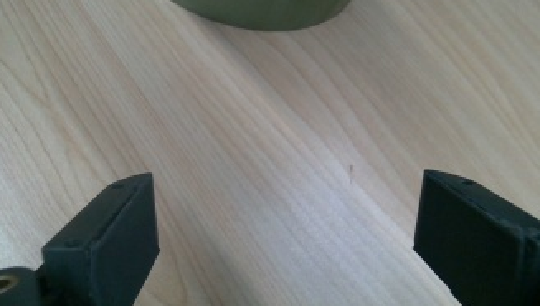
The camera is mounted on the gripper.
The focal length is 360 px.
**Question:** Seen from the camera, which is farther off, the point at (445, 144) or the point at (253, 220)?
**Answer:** point at (445, 144)

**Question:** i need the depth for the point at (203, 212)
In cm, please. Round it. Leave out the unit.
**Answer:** 15

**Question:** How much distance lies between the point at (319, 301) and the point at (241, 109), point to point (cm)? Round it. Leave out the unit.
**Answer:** 10

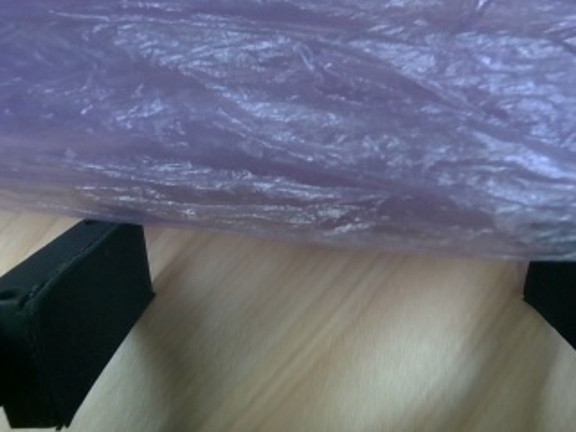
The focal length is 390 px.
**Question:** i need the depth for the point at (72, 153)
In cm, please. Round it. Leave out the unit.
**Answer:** 10

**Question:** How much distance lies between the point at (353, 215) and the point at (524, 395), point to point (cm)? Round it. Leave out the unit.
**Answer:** 6

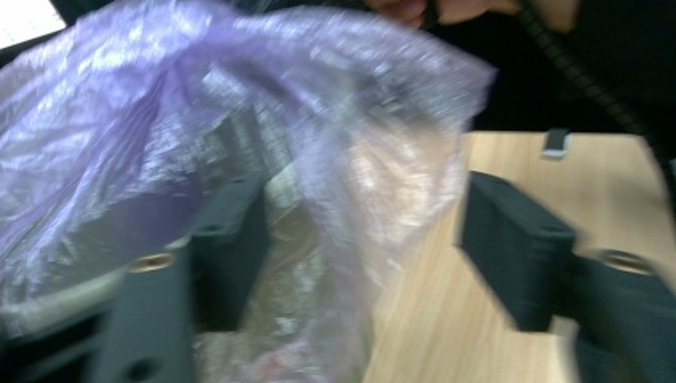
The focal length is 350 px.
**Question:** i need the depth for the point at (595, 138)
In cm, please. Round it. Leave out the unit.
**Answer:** 40

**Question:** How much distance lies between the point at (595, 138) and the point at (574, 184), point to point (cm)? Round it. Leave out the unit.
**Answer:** 9

